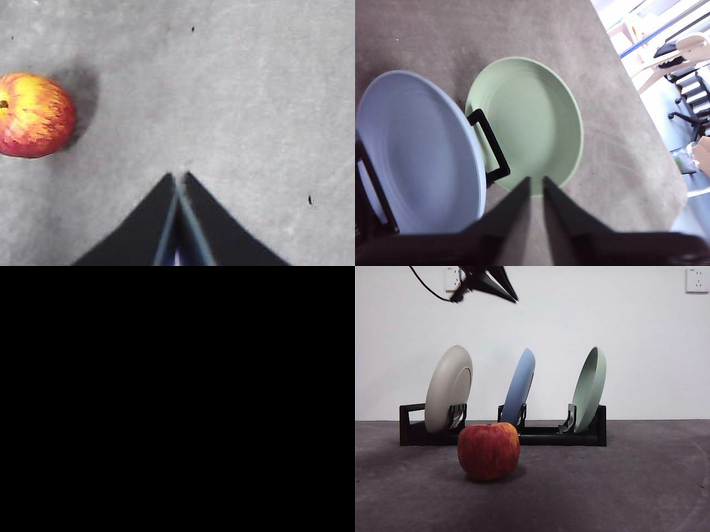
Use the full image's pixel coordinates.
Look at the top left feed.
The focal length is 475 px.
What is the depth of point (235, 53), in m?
0.37
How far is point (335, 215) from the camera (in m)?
0.31
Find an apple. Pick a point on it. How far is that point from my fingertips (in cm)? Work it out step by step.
Where the fingertips would meet: pixel (180, 184), depth: about 13.4 cm
Apple: pixel (26, 115), depth: about 38.1 cm
Forward = object depth - fingertip depth = 38.1 - 13.4 = 24.7 cm
Right of the fingertips: about -12.3 cm
Down from the fingertips: about -0.7 cm
Total distance = sqrt(forward^2 + right^2 + down^2) = sqrt(24.7^2 + (-12.3)^2 + (-0.7)^2) = 27.6 cm
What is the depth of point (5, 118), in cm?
38.5
